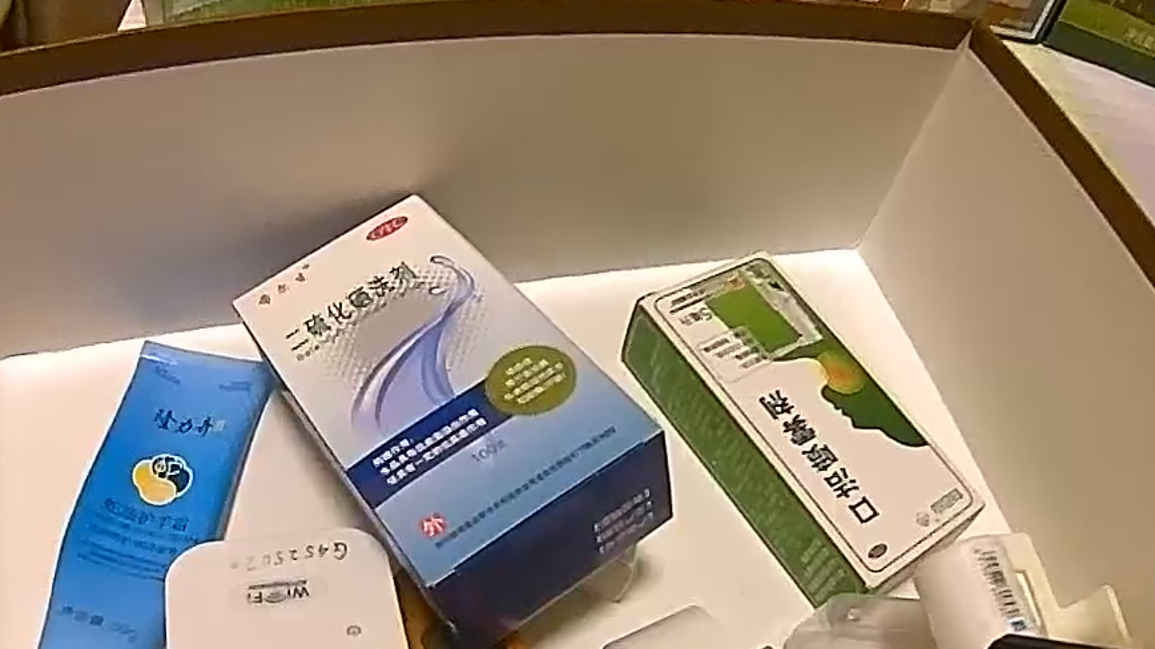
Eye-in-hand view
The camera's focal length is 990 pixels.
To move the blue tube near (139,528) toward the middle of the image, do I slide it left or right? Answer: right
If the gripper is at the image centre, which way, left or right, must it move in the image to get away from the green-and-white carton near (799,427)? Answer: left
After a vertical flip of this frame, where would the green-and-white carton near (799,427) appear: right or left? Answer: right
